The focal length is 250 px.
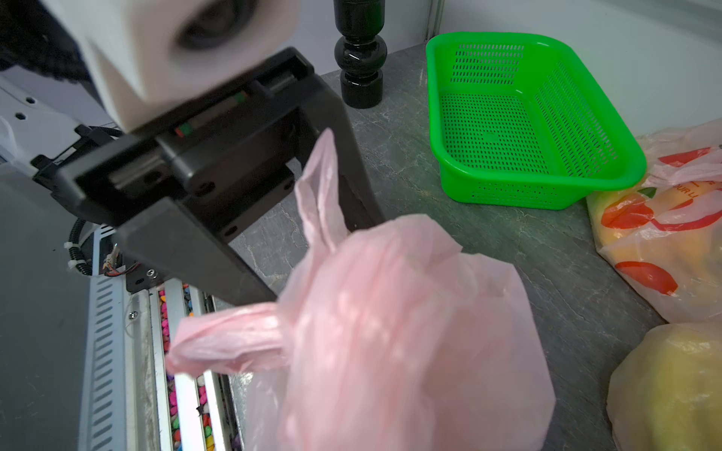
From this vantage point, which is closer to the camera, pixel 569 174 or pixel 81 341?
pixel 81 341

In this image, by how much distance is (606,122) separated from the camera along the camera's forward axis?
1.188 ft

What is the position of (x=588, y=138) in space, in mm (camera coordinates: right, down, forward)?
(346, -115, 387)

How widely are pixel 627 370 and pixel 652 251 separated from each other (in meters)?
0.130

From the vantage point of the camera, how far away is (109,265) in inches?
13.63

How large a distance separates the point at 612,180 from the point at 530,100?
11.82 inches

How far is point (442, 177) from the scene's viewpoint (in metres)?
0.388

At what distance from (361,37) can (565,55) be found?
373mm

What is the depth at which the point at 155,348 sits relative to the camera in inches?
11.97

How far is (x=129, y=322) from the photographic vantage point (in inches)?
12.58

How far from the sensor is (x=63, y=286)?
347 mm

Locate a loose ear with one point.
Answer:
(319, 187)

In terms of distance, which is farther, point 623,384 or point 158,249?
point 623,384

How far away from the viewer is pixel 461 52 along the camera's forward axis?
52.1 cm

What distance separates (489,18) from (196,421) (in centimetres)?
86.0

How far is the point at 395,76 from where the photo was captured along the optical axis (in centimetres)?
61.1

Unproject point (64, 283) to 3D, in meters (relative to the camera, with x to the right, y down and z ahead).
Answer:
(-0.412, 0.083, 0.348)

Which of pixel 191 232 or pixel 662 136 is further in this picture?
pixel 662 136
